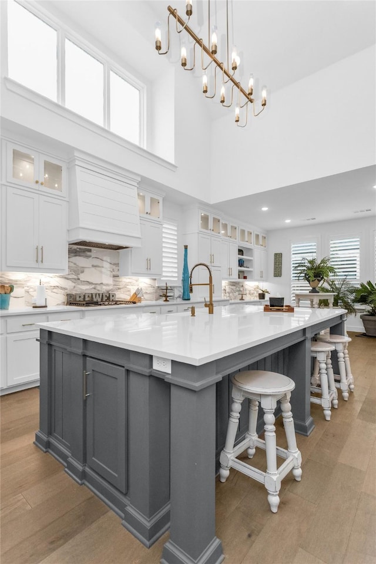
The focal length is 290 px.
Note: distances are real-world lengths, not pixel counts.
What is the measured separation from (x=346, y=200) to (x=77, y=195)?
513 cm

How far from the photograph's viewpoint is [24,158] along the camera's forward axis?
11.4ft

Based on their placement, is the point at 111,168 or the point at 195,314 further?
the point at 111,168

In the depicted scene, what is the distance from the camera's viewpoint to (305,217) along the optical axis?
7.20 meters

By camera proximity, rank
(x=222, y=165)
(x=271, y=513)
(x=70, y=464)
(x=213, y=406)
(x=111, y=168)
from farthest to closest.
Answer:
(x=222, y=165), (x=111, y=168), (x=70, y=464), (x=271, y=513), (x=213, y=406)

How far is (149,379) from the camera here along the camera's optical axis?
1.26 metres

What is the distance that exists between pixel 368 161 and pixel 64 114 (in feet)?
14.0

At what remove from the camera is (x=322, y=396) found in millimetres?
2518

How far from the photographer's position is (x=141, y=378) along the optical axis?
1290 mm

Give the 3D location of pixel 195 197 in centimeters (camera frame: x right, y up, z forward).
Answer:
(16, 168, 565)

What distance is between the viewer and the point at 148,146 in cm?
542

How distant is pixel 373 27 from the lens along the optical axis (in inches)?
159

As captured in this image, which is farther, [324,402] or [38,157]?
[38,157]

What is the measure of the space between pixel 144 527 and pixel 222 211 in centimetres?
613

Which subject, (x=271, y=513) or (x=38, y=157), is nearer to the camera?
(x=271, y=513)

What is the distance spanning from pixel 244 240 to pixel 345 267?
8.96ft

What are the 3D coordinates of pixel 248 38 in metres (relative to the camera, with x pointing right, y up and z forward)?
(0.99, 3.96, 4.63)

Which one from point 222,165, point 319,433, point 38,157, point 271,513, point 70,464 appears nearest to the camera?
point 271,513

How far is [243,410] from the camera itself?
2.03m

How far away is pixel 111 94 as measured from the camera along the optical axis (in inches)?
186

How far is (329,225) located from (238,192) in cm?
365

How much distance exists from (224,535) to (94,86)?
5500mm

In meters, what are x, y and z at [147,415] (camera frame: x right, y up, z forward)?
(-0.18, -0.59, 1.26)
